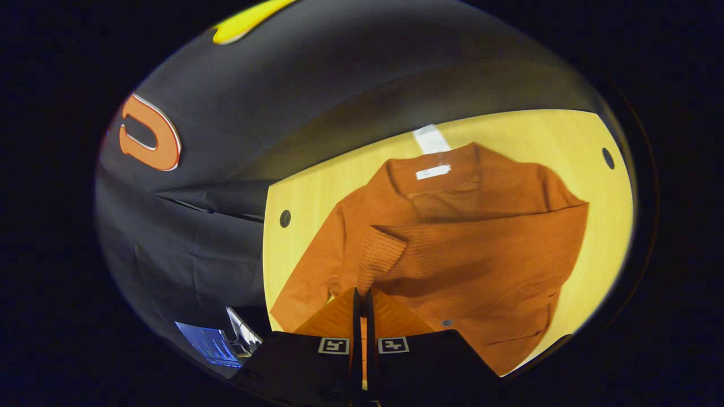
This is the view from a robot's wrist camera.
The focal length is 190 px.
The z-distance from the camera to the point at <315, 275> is 37 cm.
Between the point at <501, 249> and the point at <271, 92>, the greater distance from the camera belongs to the point at <501, 249>.
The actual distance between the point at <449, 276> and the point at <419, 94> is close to 29 cm.
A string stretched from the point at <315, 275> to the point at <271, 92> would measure 39 cm.
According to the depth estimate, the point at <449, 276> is 20 cm from the camera.
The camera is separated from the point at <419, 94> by 20 cm.
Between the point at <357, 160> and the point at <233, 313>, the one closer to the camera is the point at <357, 160>.
